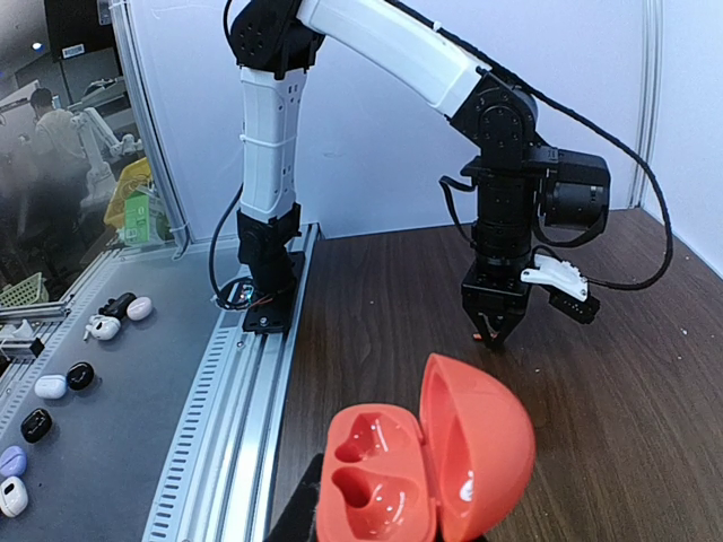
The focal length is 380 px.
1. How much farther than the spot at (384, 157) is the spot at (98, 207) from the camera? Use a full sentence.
The additional distance from the camera to the spot at (98, 207), beyond the spot at (384, 157), is 42.3 centimetres.
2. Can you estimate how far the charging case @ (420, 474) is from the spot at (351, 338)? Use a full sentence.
Between the spot at (351, 338) and the charging case @ (420, 474), the distance is 42.1 centimetres.
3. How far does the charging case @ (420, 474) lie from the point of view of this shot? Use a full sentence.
The z-distance from the camera to the charging case @ (420, 474) is 6.6 centimetres.
